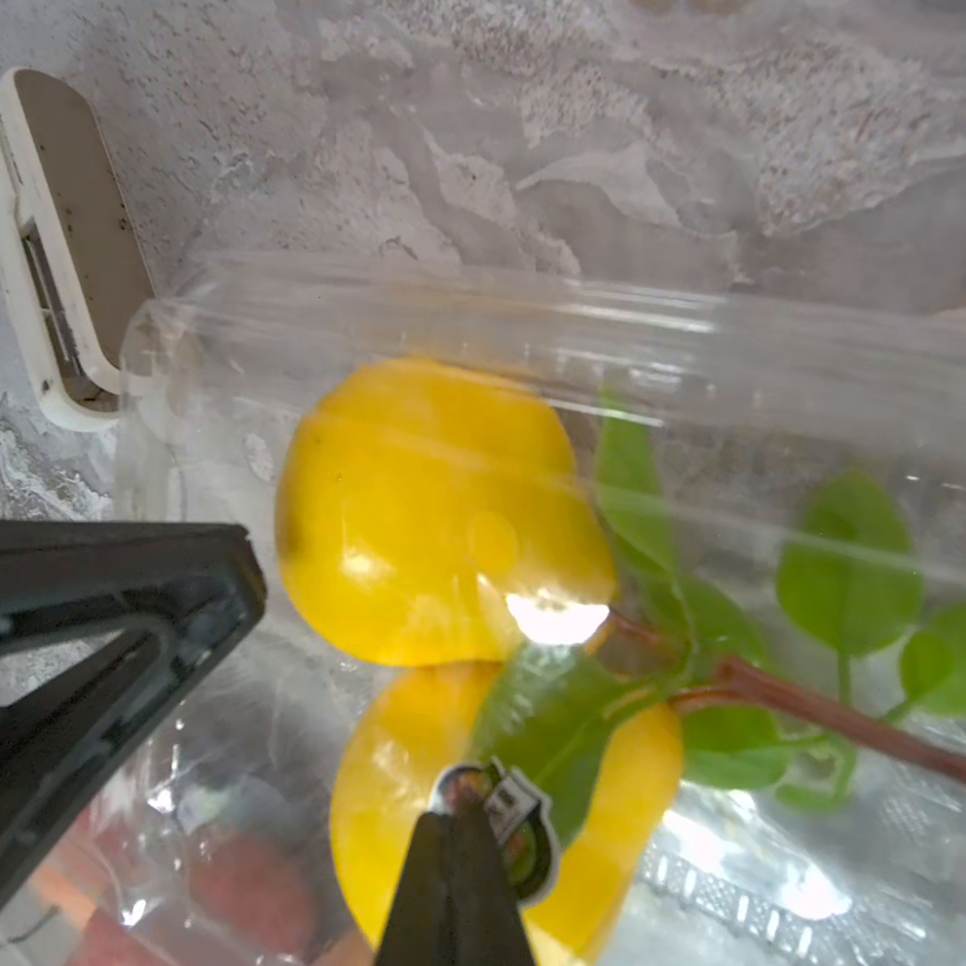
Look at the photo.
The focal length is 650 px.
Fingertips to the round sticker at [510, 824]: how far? I estimate 9 mm.
